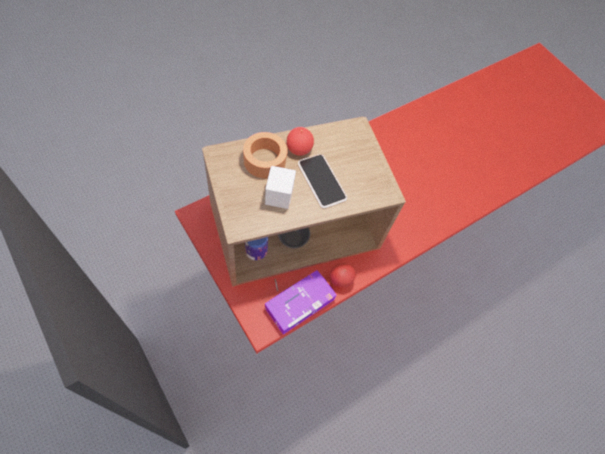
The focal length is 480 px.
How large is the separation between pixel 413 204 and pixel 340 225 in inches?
10.40

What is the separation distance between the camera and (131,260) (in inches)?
92.75

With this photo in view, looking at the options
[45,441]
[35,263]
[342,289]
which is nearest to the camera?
[35,263]

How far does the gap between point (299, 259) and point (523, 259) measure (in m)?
1.654

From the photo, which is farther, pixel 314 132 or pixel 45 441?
pixel 45 441

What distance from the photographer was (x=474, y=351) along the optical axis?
2.301m

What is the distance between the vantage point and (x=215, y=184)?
1201 millimetres

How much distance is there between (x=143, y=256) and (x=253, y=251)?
3.992 ft

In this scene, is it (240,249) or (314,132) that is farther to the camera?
(240,249)

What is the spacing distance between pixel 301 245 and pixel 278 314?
0.733 ft

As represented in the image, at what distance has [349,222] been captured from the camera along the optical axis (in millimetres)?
1493

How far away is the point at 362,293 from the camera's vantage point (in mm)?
2387

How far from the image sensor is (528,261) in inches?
100.88

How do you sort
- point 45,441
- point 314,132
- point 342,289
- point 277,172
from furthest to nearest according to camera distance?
point 45,441, point 342,289, point 314,132, point 277,172

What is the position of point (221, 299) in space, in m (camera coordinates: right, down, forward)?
(-0.391, 0.347, 2.306)

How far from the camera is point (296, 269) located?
141.3 cm

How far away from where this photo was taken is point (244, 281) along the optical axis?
1.371m

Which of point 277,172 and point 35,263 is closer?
point 35,263

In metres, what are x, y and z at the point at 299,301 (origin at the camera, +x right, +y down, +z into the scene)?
(-0.009, 0.207, 1.332)

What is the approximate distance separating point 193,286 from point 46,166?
1066 millimetres

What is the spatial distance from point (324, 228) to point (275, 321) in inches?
12.97

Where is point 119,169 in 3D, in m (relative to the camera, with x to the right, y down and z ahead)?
(-0.988, -0.309, 2.593)

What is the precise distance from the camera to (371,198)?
1224 millimetres
